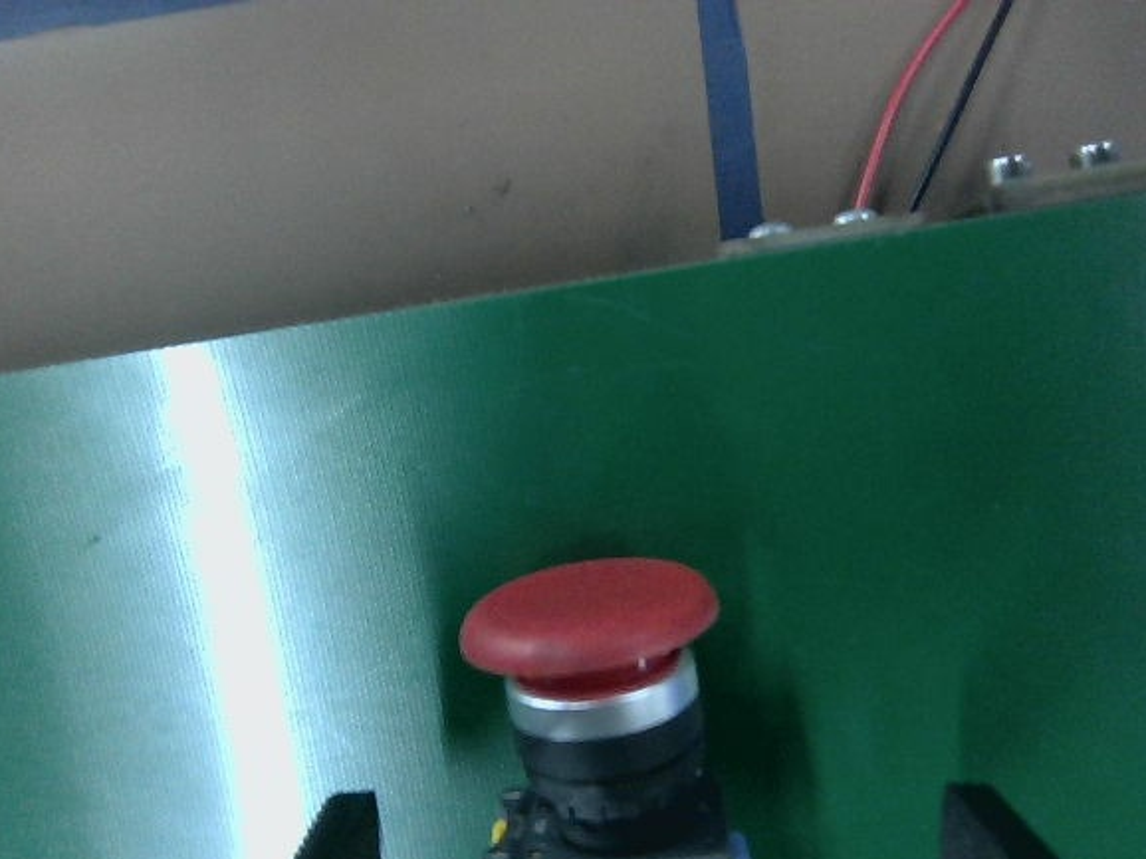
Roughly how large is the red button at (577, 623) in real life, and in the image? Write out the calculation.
Real span ≈ 4.0 cm
Endpoints: (463, 646), (716, 597)
Apparent span = √((716 − 463)² + (646 − 597)²) = 258 px
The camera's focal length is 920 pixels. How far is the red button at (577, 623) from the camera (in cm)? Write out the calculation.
Depth = focal length × real span / apparent span = 920 × 4.0 / 258 = 14.3 cm
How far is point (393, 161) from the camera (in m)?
0.221
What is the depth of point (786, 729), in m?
0.162
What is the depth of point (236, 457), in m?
0.160
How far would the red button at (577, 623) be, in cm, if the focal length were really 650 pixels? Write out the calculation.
Depth = focal length × real span / apparent span = 650 × 4.0 / 258 = 10.1 cm
